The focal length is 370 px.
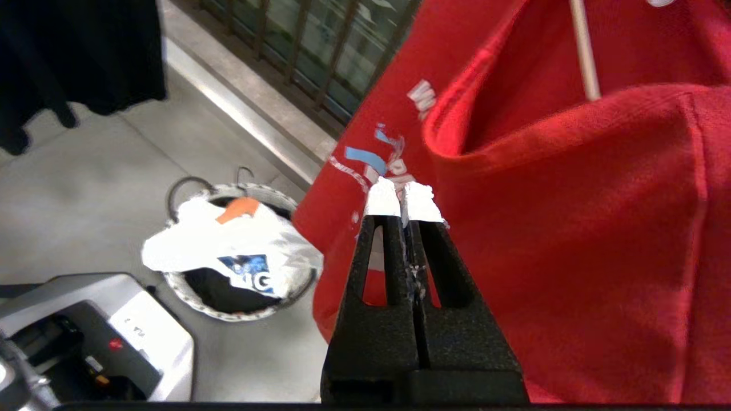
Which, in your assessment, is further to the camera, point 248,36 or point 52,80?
point 248,36

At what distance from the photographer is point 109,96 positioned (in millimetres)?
718

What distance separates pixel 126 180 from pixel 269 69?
62.1 centimetres

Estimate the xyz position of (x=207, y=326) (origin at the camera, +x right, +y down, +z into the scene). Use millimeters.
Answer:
(-457, 336, 1037)

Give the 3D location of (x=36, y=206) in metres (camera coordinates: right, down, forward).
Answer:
(-1.017, -0.005, 1.110)

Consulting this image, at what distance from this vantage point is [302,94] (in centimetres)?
121.0

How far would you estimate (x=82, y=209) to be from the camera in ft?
3.790

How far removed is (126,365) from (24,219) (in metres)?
0.614

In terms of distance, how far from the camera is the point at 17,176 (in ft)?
3.701

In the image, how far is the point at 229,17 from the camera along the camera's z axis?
1204mm

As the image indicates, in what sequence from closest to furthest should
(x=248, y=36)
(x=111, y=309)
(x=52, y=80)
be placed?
(x=52, y=80)
(x=111, y=309)
(x=248, y=36)

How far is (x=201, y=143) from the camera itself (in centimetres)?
140.9

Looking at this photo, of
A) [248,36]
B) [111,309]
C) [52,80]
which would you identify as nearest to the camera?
[52,80]

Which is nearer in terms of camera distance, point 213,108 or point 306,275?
point 306,275

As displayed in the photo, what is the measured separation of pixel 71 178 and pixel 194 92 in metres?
0.534

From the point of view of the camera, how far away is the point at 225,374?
1013 millimetres

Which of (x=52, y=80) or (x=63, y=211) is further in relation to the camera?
(x=63, y=211)

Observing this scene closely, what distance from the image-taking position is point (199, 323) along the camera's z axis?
103.3 centimetres

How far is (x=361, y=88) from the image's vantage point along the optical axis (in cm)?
106.9

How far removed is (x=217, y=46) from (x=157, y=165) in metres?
0.471

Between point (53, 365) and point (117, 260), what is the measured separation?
0.367 metres

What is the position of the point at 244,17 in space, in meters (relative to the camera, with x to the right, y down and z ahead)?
(-0.404, -0.620, 1.187)

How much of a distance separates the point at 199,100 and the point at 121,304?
35.29 inches
